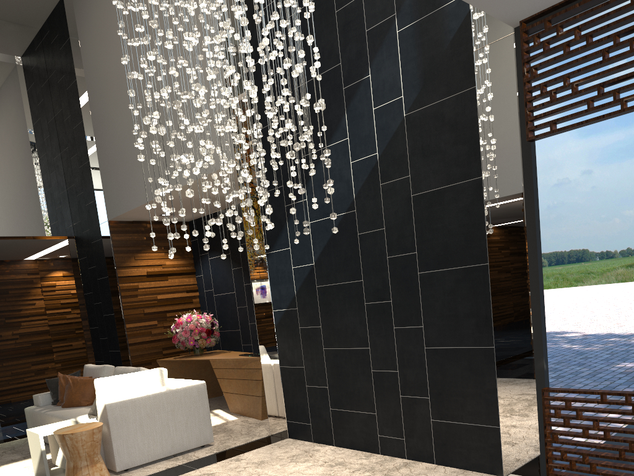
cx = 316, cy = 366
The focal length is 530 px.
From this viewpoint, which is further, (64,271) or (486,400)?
(64,271)

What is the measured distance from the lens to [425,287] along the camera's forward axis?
3929 mm

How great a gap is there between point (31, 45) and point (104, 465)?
722 cm

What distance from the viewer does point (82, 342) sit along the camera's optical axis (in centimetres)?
1157

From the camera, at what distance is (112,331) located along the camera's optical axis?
817 cm

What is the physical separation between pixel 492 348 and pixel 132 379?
10.9ft

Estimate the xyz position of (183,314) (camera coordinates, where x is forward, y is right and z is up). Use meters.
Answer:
(8.46, -2.11, 0.82)

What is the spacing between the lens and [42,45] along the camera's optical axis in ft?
27.1

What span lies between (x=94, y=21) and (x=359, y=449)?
21.4 feet

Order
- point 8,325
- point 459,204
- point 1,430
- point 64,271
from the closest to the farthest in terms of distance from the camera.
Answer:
point 459,204, point 1,430, point 8,325, point 64,271

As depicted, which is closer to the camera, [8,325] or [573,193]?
[573,193]

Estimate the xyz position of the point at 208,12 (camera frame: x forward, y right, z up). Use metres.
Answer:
(3.67, -0.75, 2.43)

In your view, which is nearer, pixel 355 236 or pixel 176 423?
pixel 355 236

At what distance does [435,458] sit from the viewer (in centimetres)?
413

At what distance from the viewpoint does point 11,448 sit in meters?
6.43

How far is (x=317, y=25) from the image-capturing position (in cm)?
424

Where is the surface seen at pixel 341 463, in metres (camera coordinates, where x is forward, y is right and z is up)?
(4.41, 0.20, -0.80)

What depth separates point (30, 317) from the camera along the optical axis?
1088 cm

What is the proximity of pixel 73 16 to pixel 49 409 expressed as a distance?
541 centimetres

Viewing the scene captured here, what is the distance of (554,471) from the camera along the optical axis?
3.37 metres

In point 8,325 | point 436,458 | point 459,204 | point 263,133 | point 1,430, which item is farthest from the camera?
point 8,325

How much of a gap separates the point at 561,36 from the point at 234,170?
11.5ft

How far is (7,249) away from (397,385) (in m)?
8.07
